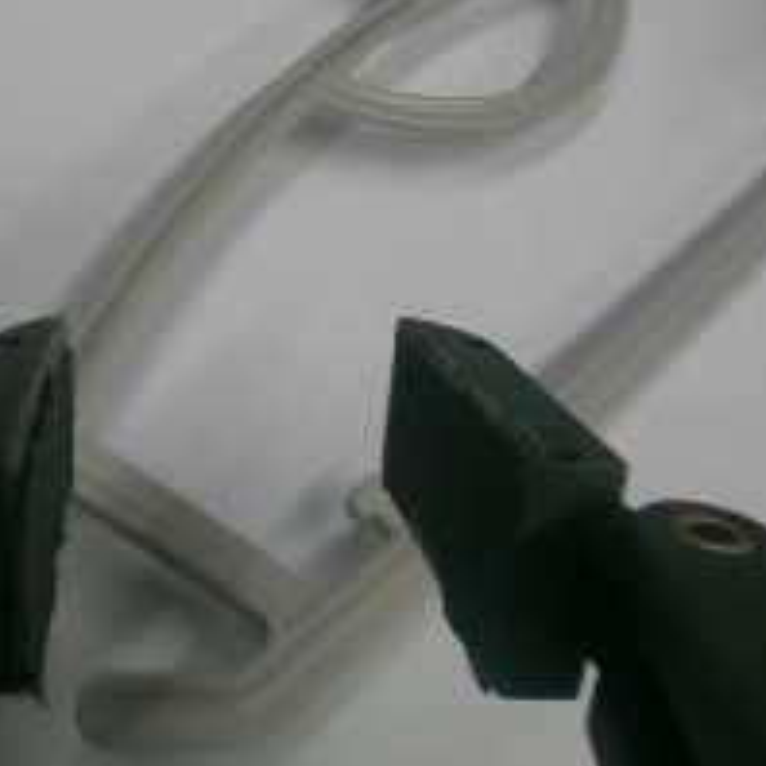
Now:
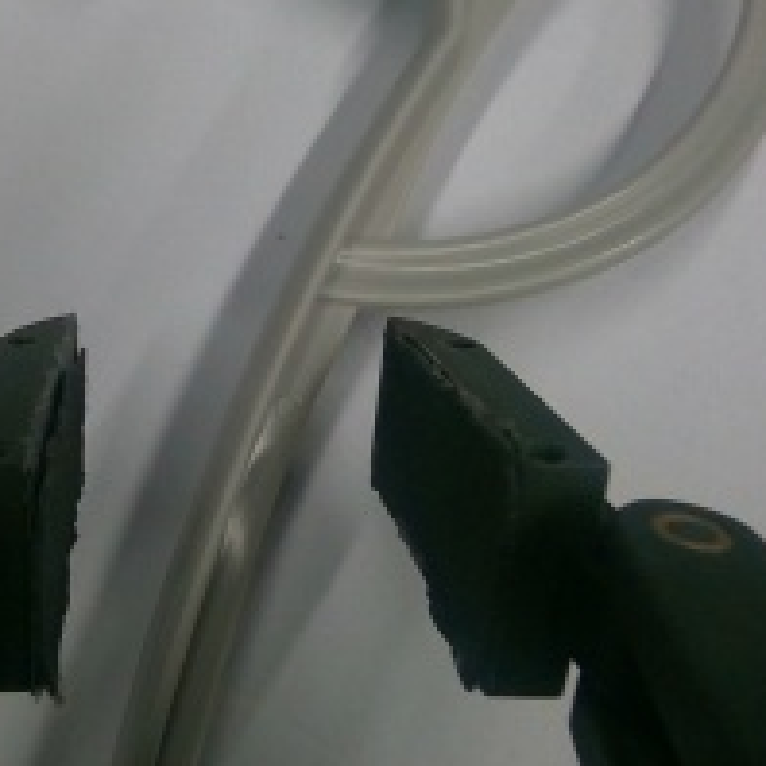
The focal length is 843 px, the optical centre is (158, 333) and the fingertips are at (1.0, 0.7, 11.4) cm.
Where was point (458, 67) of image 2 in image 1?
[401, 12]
